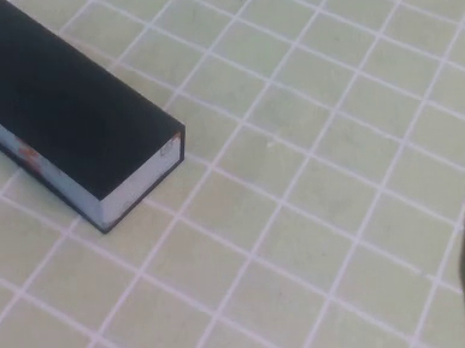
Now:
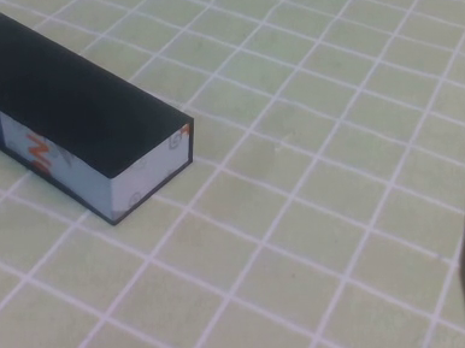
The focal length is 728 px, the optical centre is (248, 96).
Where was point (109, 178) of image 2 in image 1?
[99, 200]
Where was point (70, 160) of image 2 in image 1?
[60, 174]
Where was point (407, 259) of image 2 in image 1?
[391, 275]
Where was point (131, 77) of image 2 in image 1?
[123, 53]
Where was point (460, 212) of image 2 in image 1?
[448, 221]
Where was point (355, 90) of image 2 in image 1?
[353, 73]
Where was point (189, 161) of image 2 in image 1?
[181, 160]
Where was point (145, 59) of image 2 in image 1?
[137, 30]
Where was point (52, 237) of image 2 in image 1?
[45, 247]
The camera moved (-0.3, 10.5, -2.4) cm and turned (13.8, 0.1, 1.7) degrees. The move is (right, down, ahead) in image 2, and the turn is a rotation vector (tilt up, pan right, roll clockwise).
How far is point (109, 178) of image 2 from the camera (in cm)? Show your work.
Match in image 1: (99, 200)
Lens distortion: small
With the camera's turn undone = (99, 200) rotated by (-13.8, -0.1, -1.7) degrees = (94, 394)
Disparity in y = 394 - 178 = 216 px
Pixels from centre = 394 - 96 = 298 px
Depth = (focal length * move down - pixels from centre * move ahead) / disparity = (728 * 10.5 - 298 * (-2.4)) / 216 = (7644 - (-715.2)) / 216 = 8359.2 / 216 = 38.7 cm
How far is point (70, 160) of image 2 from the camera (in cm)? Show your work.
Match in image 1: (60, 174)
Lens distortion: small
With the camera's turn undone = (60, 174) rotated by (-13.8, -0.1, -1.7) degrees = (53, 366)
Disparity in y = 366 - 160 = 206 px
Pixels from centre = 366 - 96 = 270 px
Depth = (focal length * move down - pixels from centre * move ahead) / disparity = (728 * 10.5 - 270 * (-2.4)) / 206 = (7644 - (-648)) / 206 = 8292 / 206 = 40.3 cm
